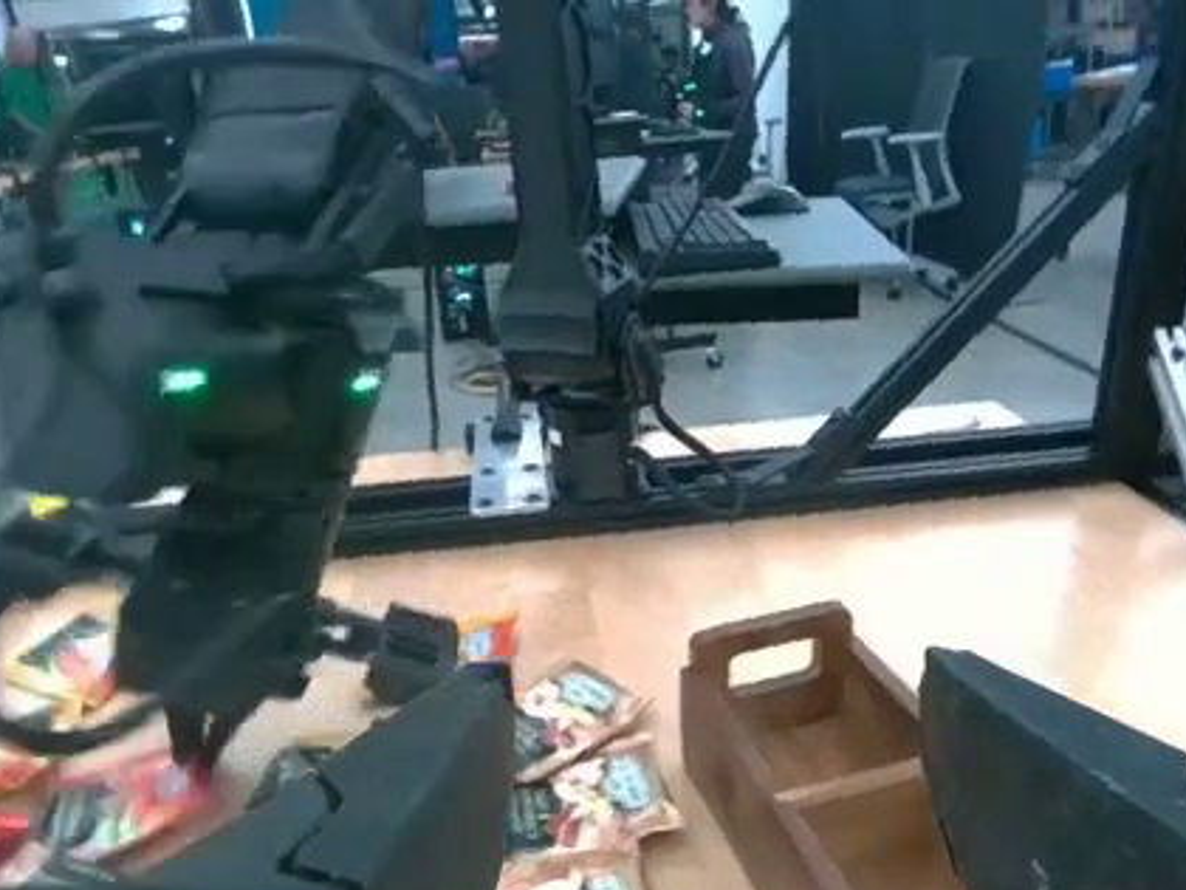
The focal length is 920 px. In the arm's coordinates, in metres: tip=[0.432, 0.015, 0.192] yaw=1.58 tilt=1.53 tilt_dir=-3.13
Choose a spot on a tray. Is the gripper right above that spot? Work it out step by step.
Tray: at (800, 738)
Where the gripper would land: below the image
Gap right in the image ≈ 0.052 m
Gap up in the image ≈ 0.231 m
Image right, in the arm's axes = (cos(yaw), sin(yaw)) = (cos(1.58), sin(1.58)) = (-0.009, 1.000)
Image up, in the arm's axes = (-sin(yaw), cos(yaw)) = (-1.000, -0.009)
Move = gap right × image right + gap up × image up = 0.052 × (-0.009, 1.000) + 0.231 × (-1.000, -0.009) = (-0.231, 0.050) m
New position = tip + move = (0.432, 0.015) + (-0.231, 0.050) = (0.201, 0.065) m
Length of the move = √((-0.231)² + 0.050²) = 0.236 m
Lined up (within 0.02 m)? 0.236 ≥ 0.02, so no
